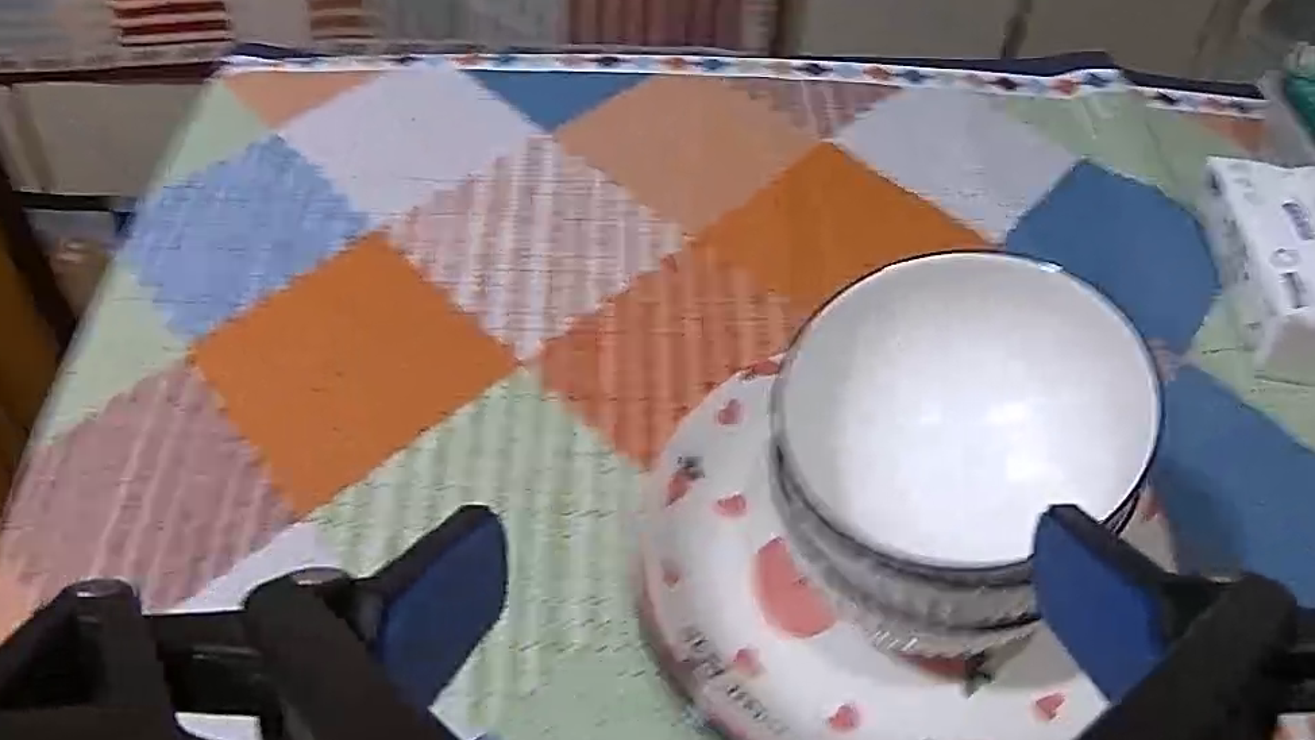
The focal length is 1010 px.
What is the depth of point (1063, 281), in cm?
32.1
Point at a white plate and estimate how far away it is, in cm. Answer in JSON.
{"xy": [848, 716], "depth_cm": 32.0}
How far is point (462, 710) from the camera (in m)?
0.328
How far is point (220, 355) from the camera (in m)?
0.429
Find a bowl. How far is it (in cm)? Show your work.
Location: (960, 393)
Edges: (784, 359), (1137, 499)
Apparent size = √((1137 - 784)² + (499 - 359)²) = 380 px
Actual size ≈ 11.6 cm
Distance = focal length · actual size / apparent size = 1010 · 11.6 / 380 = 30.8 cm
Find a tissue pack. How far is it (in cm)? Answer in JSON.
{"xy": [1298, 241], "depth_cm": 48.9}
